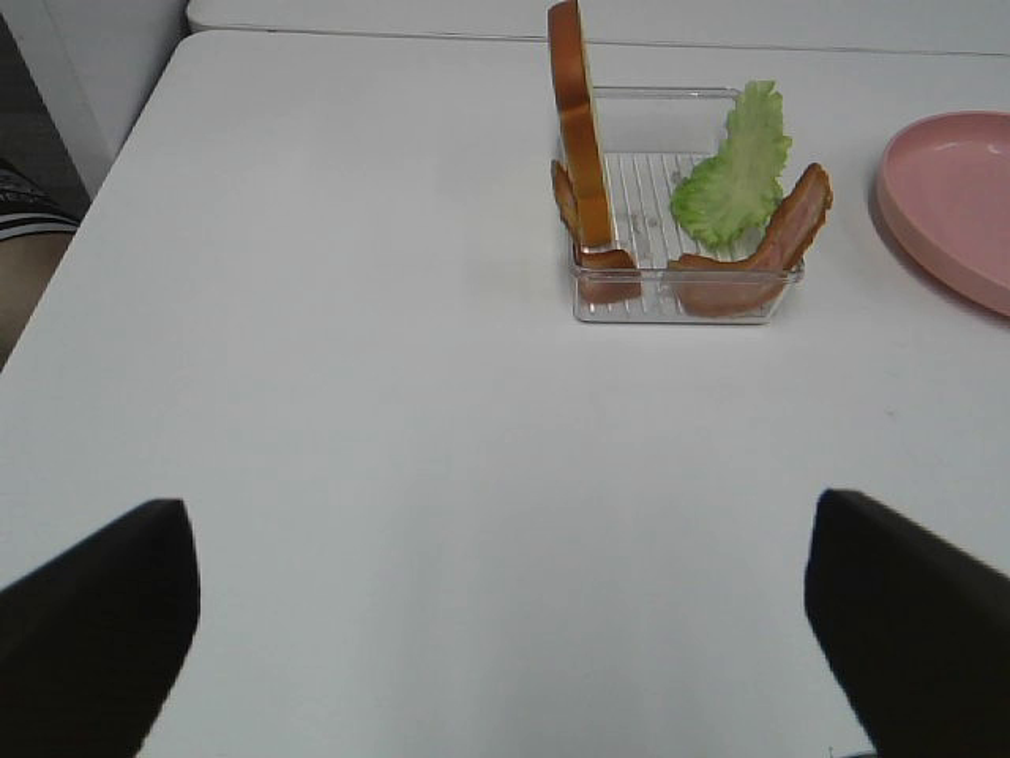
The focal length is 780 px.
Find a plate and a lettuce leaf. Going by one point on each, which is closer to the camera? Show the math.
Plate: pixel (944, 166), depth ~ 57.9 cm
Lettuce leaf: pixel (731, 193), depth ~ 52.1 cm
Comparison: 52.1 < 57.9
Answer: lettuce leaf
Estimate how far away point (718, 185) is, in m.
0.53
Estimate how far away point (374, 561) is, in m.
0.38
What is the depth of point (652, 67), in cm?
67.3
